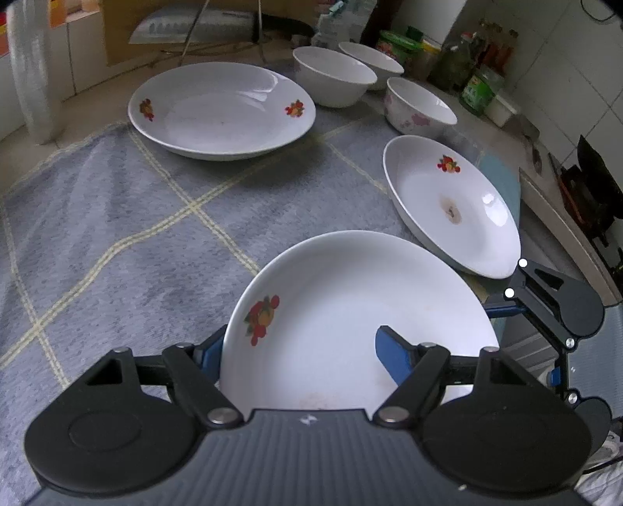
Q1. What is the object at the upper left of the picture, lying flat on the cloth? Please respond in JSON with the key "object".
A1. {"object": "white oval dish with small floral motifs"}

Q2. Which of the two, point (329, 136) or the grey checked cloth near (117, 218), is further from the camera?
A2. Between point (329, 136) and the grey checked cloth near (117, 218), the more distant from the lens is point (329, 136).

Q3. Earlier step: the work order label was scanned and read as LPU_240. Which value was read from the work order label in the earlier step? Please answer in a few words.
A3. The value was LPU_240.

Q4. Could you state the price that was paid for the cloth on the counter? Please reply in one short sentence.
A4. The price of the cloth cannot be determined from the photo.

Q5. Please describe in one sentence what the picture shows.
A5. A black and grey gripper is positioned around a white dish on a grey checked cloth, with further white dishes and bowls nearby on a kitchen counter.

